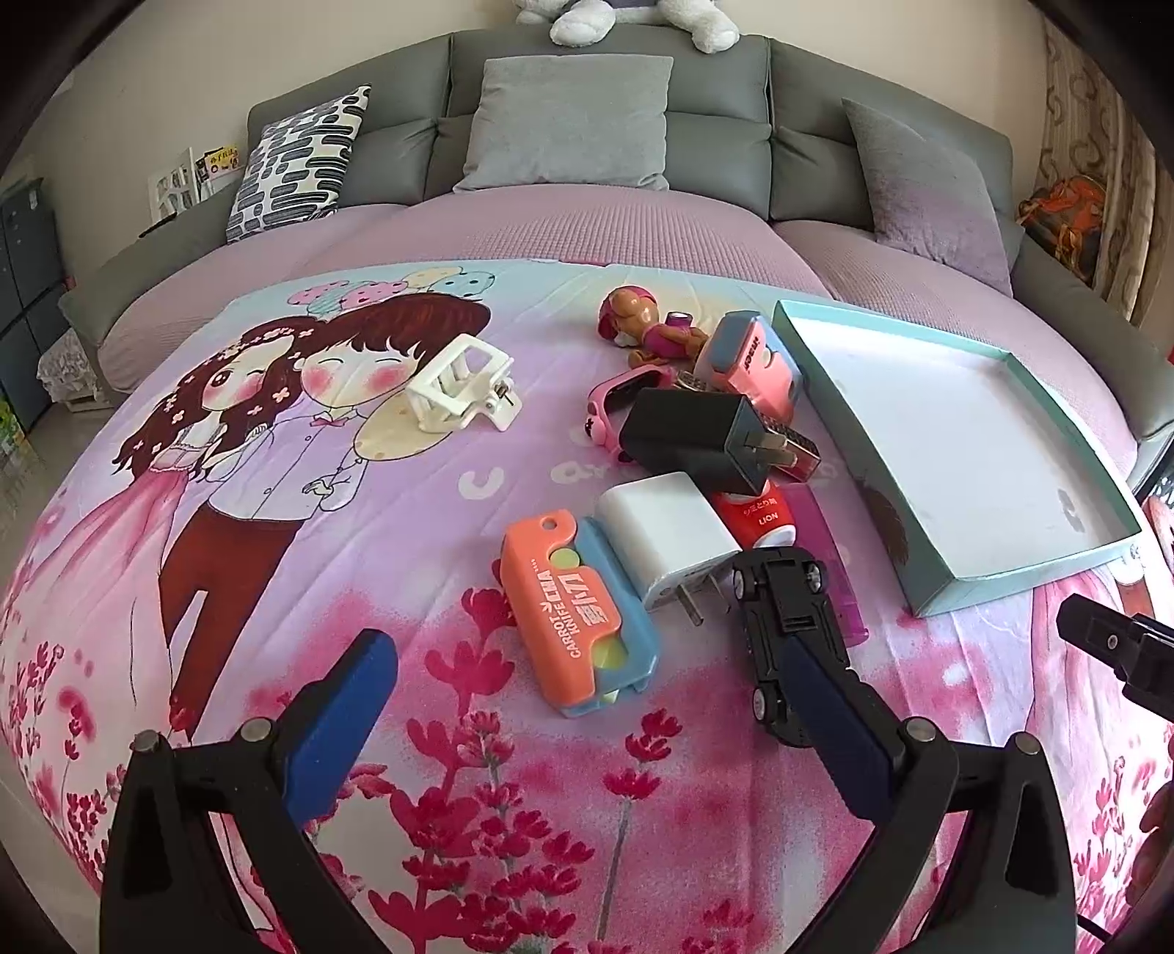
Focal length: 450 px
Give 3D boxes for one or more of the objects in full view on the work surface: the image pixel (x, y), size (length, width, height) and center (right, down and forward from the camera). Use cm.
white power adapter: [665, 535]; [4.3, 3.9, 2.2]; [2.8, 2.4, 16.3] cm

